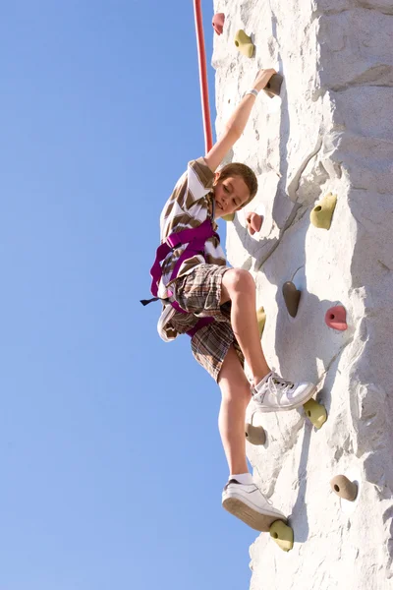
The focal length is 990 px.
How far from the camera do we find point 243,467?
327cm

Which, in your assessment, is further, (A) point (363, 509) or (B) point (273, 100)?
(B) point (273, 100)

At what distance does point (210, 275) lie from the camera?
3.37 m

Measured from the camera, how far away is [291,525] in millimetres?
3273

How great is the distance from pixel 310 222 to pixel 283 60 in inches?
28.3

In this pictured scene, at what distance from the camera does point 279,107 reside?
3801 mm

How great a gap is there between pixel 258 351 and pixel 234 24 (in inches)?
67.5

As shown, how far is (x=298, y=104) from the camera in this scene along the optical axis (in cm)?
364

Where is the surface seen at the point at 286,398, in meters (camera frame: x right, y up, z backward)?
(0.28, -0.33, -3.12)

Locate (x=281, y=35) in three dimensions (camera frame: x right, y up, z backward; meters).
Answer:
(0.33, 1.00, -3.84)

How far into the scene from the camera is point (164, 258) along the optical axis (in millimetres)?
3619

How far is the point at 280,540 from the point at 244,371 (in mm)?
631

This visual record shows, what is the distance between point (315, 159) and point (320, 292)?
18.7 inches

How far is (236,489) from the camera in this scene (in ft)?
10.5

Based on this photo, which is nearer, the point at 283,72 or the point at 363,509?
the point at 363,509

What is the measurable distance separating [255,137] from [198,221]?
1.80 feet

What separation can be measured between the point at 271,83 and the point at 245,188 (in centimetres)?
43

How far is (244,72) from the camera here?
4160 millimetres

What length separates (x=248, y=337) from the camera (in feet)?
10.7

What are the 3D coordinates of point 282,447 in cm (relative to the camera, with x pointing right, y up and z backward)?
(30, -54, -349)

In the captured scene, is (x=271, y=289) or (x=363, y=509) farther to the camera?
(x=271, y=289)
